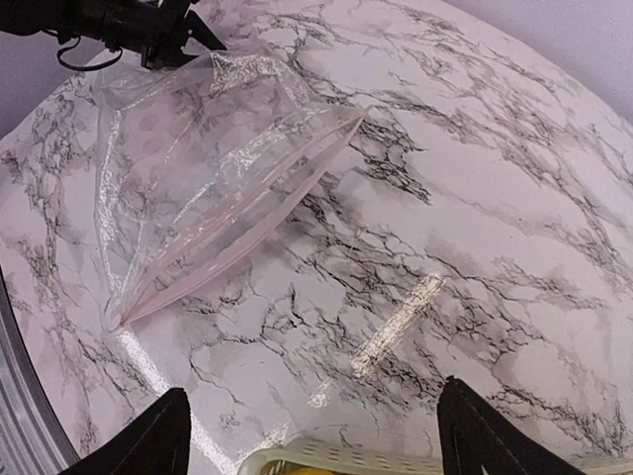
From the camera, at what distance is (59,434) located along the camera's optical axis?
8.55 inches

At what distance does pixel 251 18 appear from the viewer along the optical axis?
1.370ft

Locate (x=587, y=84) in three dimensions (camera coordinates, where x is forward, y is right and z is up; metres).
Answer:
(0.325, 0.383, 0.205)

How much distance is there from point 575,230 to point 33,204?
59.7 centimetres

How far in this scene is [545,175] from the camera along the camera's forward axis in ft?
0.907

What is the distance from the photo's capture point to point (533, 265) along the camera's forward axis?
9.62 inches

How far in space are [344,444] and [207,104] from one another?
351 mm

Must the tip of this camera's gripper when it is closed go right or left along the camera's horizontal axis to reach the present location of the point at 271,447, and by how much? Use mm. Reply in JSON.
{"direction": "left", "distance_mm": 28}

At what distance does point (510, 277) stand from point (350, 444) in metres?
0.180

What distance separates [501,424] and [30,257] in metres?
0.429

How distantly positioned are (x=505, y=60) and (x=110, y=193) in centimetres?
49.1

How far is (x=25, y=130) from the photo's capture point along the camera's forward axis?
1.291 ft

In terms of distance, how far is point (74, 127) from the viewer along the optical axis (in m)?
0.370

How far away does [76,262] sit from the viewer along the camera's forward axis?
0.286 meters

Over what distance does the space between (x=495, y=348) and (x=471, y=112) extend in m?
0.234

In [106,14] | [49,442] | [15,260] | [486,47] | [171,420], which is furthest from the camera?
[486,47]

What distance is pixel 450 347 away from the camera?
228mm

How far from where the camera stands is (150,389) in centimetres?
23.3

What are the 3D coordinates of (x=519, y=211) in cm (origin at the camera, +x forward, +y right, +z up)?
(26.5, 18.9, 2.1)

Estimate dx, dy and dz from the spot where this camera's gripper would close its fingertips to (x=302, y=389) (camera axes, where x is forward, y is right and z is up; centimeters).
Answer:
(13.4, -0.6, -5.9)

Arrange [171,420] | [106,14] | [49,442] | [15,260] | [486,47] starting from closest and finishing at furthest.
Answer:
[171,420] → [49,442] → [106,14] → [15,260] → [486,47]

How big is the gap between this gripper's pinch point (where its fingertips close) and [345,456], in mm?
111

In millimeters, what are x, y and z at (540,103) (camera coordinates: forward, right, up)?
(314, 271, 153)

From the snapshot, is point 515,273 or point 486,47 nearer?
point 515,273

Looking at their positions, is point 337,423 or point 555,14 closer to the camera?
point 337,423

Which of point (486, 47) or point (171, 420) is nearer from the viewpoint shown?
point (171, 420)

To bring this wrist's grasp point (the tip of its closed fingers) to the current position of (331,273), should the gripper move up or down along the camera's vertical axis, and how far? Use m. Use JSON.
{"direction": "up", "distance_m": 0.022}
